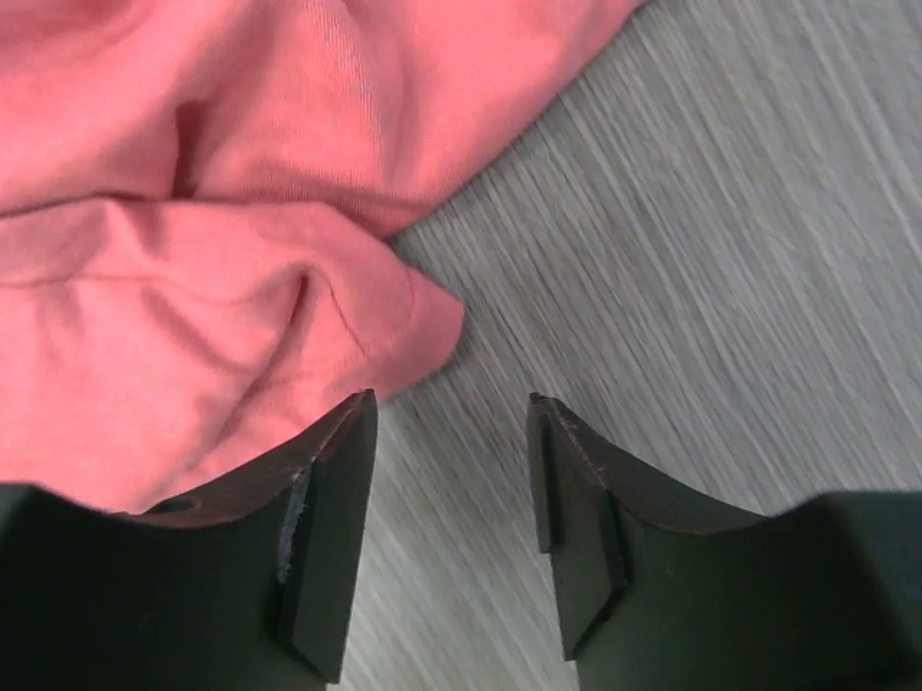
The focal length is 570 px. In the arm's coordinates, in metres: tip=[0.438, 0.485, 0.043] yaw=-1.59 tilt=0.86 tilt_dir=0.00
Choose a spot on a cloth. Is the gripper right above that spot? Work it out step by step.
Cloth: pixel (212, 159)
Spot straight below the gripper: (455, 404)
Error right in the image ≈ -0.056 m
Error up in the image ≈ 0.062 m
Image right, in the arm's axes = (cos(yaw), sin(yaw)) = (cos(-1.59), sin(-1.59)) = (-0.019, -1.000)
Image up, in the arm's axes = (-sin(yaw), cos(yaw)) = (1.000, -0.019)
Move = error right × image right + error up × image up = -0.056 × (-0.019, -1.000) + 0.062 × (1.000, -0.019) = (0.063, 0.055) m
Goal = tip + move = (0.438, 0.485) + (0.063, 0.055) = (0.501, 0.540) m
Distance to move = √(0.063² + 0.055²) = 0.084 m
Lined up (within 0.02 m)? 0.084 ≥ 0.02, so no
